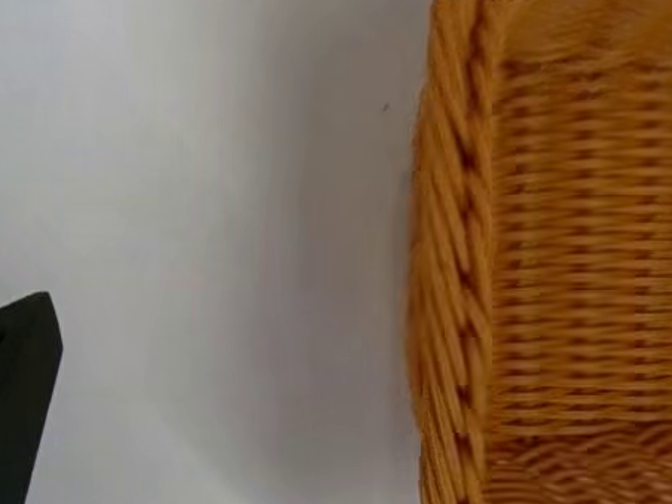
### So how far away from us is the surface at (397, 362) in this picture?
0.295 m

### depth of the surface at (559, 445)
0.307 m

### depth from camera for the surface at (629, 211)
0.302 m

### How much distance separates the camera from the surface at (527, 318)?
0.298 m

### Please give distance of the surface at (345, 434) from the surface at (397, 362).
0.028 m

